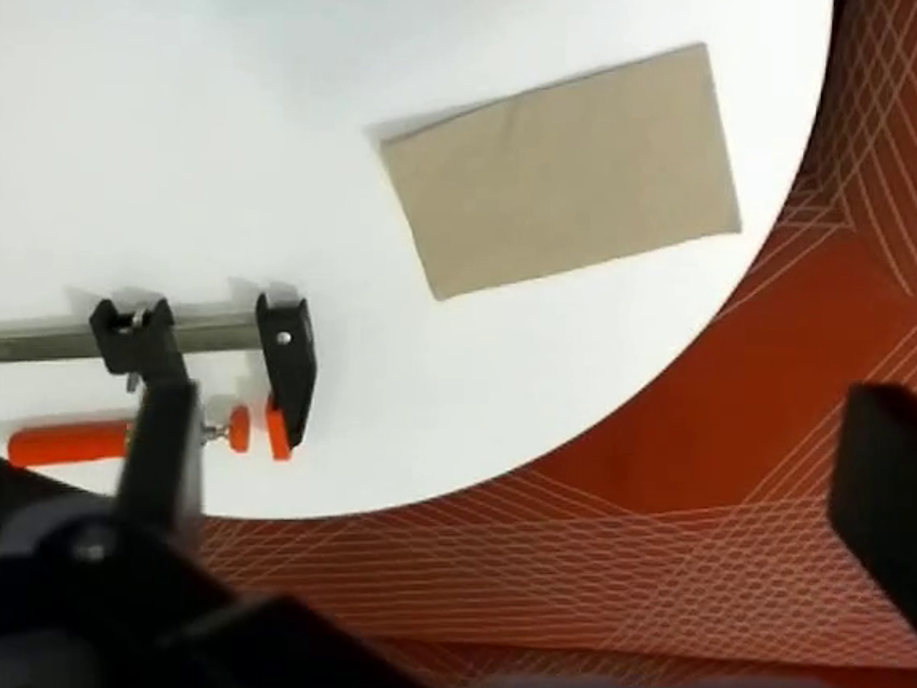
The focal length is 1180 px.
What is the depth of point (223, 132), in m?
0.617
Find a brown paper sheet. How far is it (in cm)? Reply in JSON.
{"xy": [566, 172], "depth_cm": 61.3}
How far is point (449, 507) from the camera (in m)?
1.127
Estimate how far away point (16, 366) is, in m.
0.716
